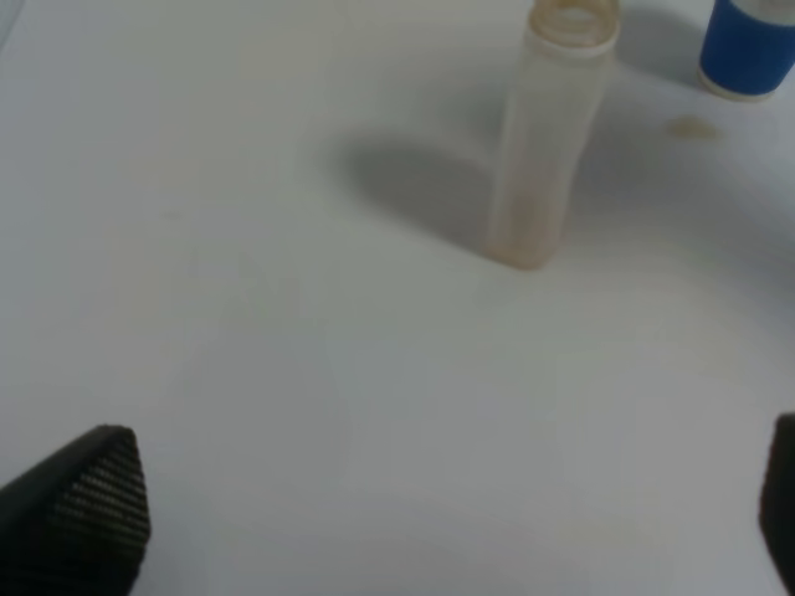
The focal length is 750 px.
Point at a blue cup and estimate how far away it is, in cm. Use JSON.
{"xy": [749, 44], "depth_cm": 51.0}
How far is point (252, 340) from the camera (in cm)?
40.1
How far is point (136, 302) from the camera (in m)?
0.412
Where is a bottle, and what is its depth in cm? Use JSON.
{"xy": [567, 58], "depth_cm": 34.2}
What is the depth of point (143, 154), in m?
0.487
